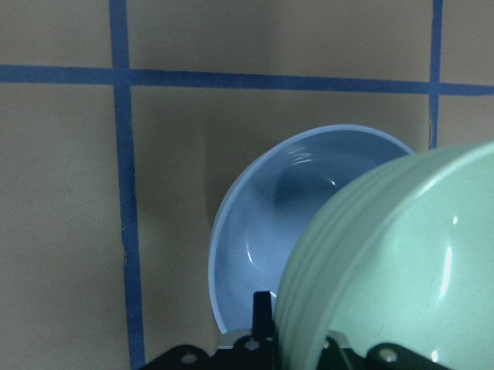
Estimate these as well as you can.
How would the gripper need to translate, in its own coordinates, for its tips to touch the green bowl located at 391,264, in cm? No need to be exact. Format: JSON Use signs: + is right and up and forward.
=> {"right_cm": 6, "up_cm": 2, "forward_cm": 2}
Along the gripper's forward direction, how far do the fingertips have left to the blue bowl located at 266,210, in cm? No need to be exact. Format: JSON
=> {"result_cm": 9}
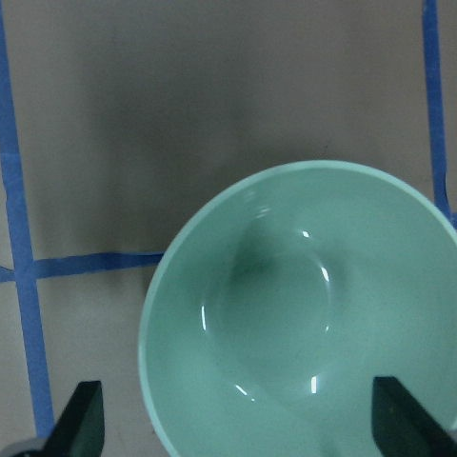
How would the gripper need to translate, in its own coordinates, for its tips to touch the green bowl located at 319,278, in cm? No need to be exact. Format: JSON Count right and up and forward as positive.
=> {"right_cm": 5, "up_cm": 2, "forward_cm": 9}
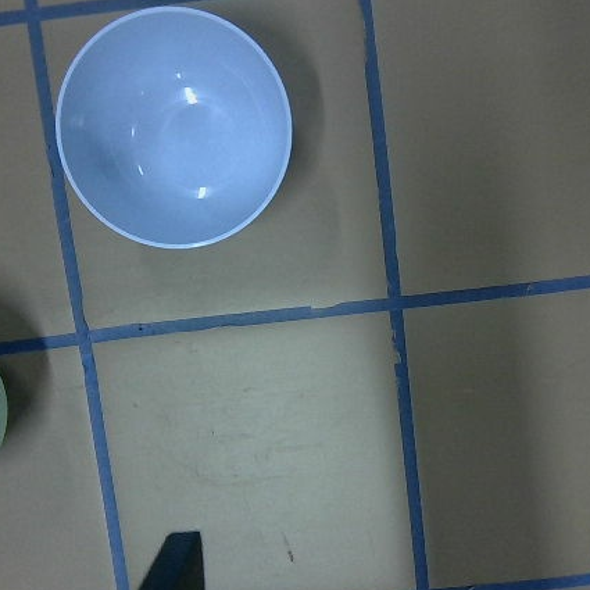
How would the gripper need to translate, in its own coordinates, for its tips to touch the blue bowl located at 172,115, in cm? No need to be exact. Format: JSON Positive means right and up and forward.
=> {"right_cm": -14, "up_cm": 16, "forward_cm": 32}
